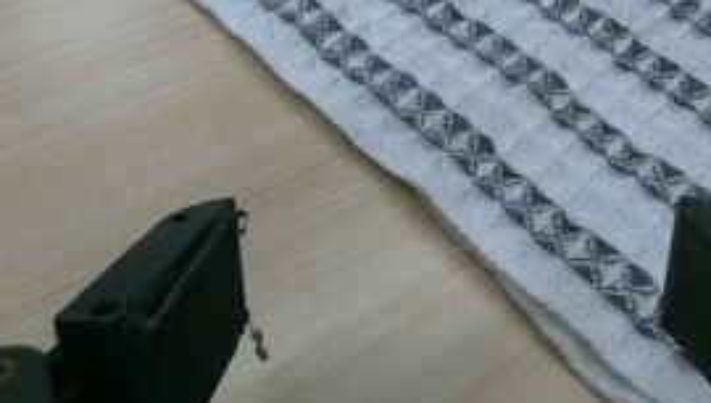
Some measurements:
how much farther the spot at pixel x=114, y=11 is than the spot at pixel x=204, y=314 (cm): 10.4
nearer item, the spot at pixel x=448, y=298 vs the spot at pixel x=485, y=101: spot at pixel x=448, y=298
the towel at pixel x=538, y=69 depth (from camera) (cm): 17.2
viewer distance to the spot at pixel x=346, y=109 (cm): 16.5
the spot at pixel x=185, y=259 camera range (cm): 8.1
